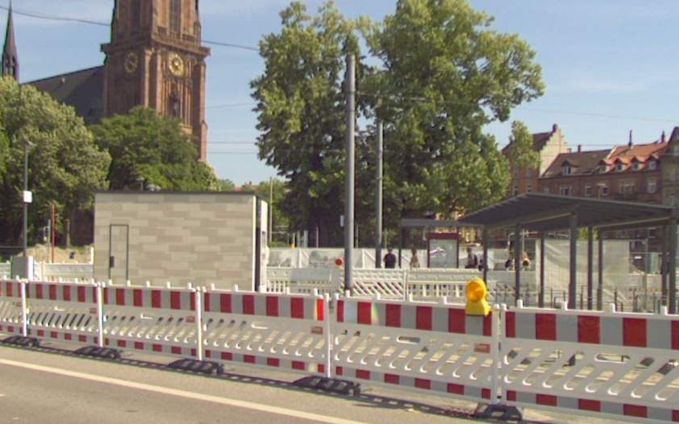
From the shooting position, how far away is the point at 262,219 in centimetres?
1963

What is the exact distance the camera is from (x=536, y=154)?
2366 inches

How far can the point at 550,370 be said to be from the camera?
12.7m

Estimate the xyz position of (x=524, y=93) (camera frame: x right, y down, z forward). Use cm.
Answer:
(1303, -812, 5848)

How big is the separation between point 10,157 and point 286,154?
2354 centimetres

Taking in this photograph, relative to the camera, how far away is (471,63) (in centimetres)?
5875

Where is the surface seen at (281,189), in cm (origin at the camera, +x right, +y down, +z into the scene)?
(-462, -174, 6359)

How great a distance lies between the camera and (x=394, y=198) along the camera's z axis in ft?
181

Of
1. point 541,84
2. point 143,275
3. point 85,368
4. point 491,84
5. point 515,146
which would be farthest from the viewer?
point 515,146

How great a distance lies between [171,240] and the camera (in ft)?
58.5

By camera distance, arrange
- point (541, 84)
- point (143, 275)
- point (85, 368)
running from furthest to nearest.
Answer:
point (541, 84), point (143, 275), point (85, 368)

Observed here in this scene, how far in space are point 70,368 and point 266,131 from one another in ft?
167

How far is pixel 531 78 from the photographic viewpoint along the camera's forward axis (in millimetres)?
58018

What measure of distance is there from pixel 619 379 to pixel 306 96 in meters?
49.5

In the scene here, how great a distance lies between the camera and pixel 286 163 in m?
59.7

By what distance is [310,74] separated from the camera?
212ft

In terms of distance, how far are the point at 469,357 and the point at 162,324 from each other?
721cm

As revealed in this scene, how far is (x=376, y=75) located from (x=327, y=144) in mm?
6894

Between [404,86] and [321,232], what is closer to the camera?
[404,86]

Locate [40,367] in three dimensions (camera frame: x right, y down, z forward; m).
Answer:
(-4.10, 2.07, 10.66)

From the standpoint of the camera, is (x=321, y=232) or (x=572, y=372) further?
(x=321, y=232)

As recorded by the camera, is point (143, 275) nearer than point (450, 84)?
Yes

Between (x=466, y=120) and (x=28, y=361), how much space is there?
47101mm
